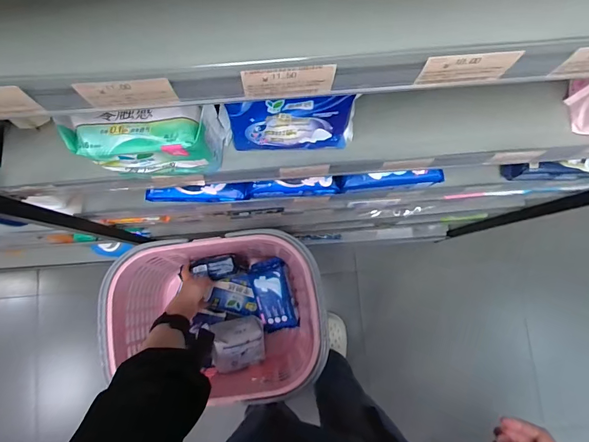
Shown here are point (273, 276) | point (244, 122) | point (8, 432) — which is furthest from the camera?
point (8, 432)

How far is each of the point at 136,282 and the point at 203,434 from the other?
12.57 inches

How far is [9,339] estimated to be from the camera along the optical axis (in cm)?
142.9

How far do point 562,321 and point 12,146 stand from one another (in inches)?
93.36

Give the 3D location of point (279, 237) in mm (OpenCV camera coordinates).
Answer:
(-32, 32, 744)

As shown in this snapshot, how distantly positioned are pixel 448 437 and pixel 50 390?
1.779 m

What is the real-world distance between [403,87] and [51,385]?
6.431ft

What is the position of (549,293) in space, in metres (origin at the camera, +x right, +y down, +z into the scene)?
(1.301, 0.368, 1.971)

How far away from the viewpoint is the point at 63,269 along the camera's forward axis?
4.515 feet

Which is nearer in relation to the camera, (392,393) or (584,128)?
(584,128)

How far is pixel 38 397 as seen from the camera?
1620mm

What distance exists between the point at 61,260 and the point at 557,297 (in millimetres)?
2298

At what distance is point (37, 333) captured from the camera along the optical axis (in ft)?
4.887

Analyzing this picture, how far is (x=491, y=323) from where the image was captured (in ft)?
5.926

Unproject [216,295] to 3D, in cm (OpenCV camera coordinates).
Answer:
(-18.8, 17.7, 89.0)

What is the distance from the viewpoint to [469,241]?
1.766 m

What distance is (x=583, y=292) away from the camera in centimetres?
192.6

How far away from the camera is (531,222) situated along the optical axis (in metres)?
1.778

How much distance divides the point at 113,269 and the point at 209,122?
1.498ft

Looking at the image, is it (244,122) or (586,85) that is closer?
(244,122)

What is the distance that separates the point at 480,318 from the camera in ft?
5.940

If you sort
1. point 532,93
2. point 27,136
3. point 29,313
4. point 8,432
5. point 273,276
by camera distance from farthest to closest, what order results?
point 8,432
point 29,313
point 273,276
point 532,93
point 27,136

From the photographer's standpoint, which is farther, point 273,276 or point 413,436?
point 413,436
